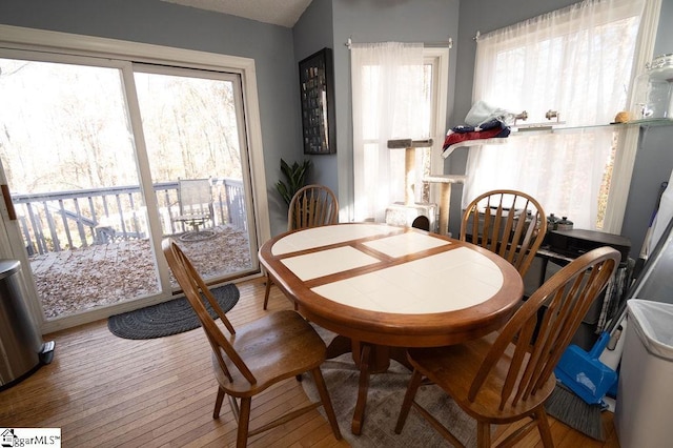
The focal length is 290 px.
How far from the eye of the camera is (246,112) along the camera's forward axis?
277 cm

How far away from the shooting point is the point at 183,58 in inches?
93.2

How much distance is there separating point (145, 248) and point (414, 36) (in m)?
3.66

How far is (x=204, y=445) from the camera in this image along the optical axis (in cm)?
133

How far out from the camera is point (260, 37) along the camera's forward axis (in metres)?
2.70

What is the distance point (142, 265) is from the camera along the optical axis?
3.22 m

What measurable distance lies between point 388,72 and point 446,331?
2.35 metres

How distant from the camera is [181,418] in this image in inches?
58.1

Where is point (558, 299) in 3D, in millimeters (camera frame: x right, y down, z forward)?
(609, 206, 787)

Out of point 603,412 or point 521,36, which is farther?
point 521,36

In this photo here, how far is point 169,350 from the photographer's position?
78.5 inches

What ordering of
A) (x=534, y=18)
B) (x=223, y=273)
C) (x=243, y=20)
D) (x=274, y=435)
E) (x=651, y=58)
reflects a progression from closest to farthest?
1. (x=274, y=435)
2. (x=651, y=58)
3. (x=534, y=18)
4. (x=243, y=20)
5. (x=223, y=273)

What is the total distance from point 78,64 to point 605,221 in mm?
3852

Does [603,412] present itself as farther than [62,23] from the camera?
No

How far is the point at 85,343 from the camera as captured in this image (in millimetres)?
2098

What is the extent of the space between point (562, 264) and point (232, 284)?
275 cm

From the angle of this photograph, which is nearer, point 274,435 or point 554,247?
point 274,435

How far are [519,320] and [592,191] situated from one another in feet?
5.93

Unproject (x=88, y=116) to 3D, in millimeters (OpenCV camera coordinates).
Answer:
(-1962, -854, 2277)

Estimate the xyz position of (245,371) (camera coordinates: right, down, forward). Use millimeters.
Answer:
(-321, 522, 1015)

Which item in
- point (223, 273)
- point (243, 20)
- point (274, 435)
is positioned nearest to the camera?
point (274, 435)

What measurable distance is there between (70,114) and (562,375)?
3.75 m

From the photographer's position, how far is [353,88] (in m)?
2.52
